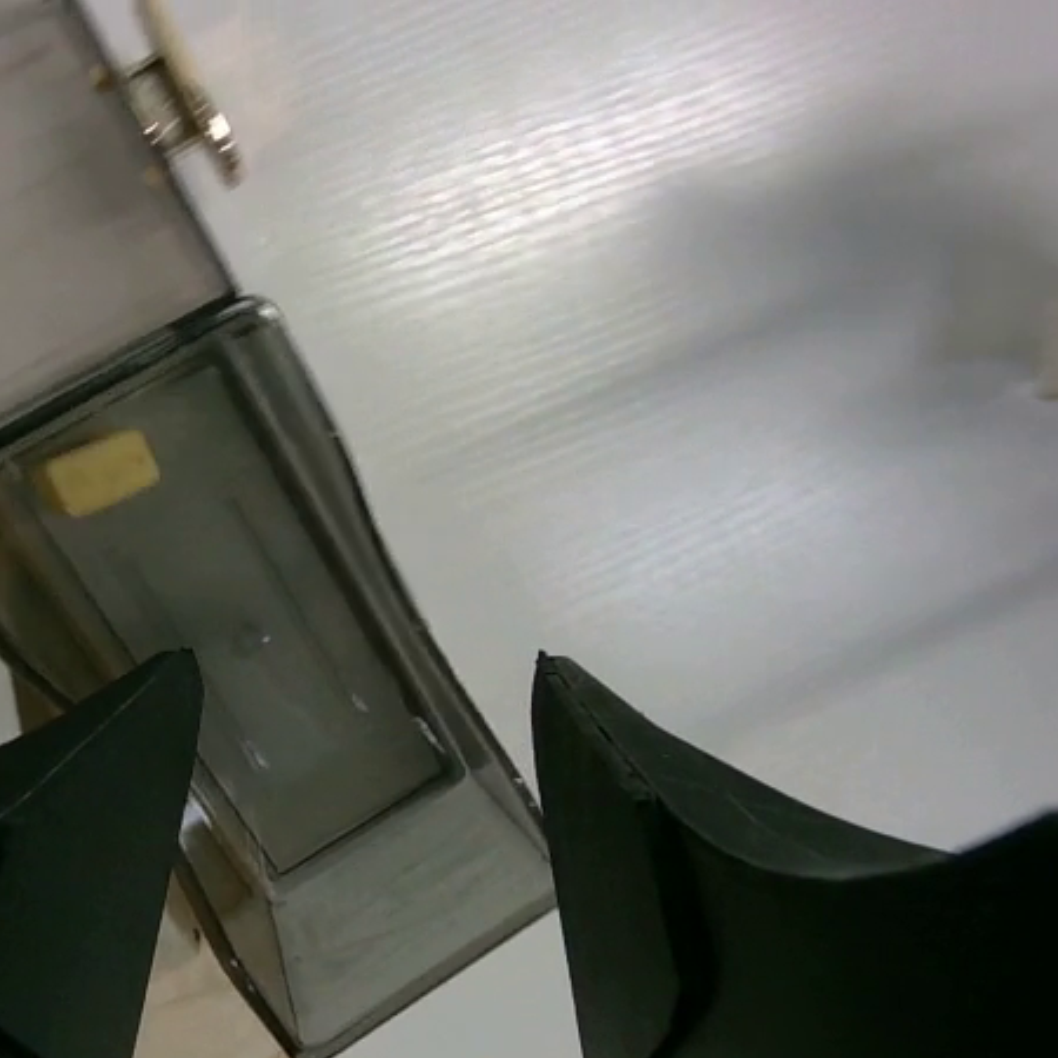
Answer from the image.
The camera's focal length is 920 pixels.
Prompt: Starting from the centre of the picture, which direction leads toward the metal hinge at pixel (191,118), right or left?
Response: left

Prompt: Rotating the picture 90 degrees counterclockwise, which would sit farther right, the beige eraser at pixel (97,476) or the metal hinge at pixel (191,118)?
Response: the beige eraser

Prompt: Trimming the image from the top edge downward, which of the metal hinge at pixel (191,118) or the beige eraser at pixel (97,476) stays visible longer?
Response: the beige eraser

